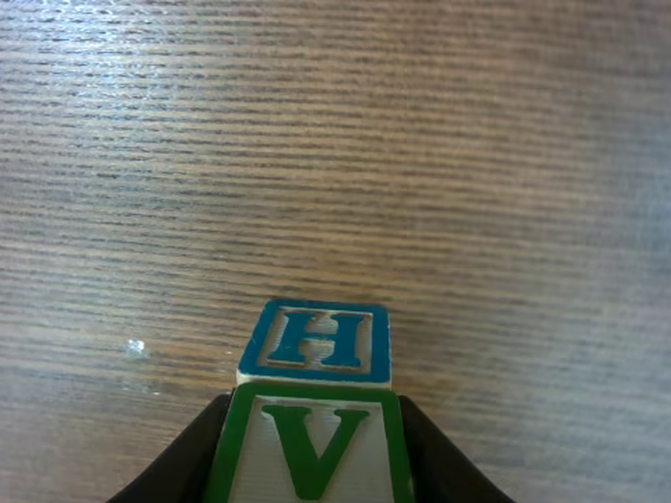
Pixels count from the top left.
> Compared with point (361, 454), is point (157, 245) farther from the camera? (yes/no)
yes
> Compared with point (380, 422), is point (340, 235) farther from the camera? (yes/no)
yes
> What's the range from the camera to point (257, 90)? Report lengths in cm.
9.4 centimeters
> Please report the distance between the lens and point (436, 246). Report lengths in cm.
10.5 centimeters
